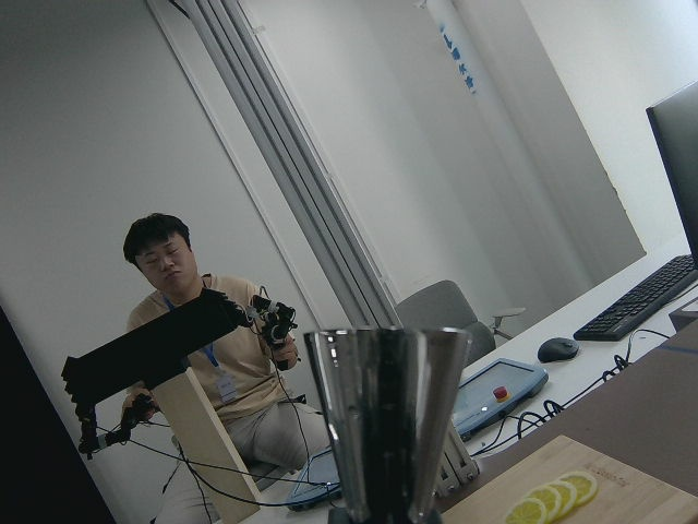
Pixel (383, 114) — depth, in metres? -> 2.82 m.
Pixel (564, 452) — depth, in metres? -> 0.65 m.
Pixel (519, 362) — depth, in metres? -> 1.23 m.
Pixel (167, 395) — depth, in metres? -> 1.24 m.
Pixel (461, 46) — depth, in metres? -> 2.53 m.
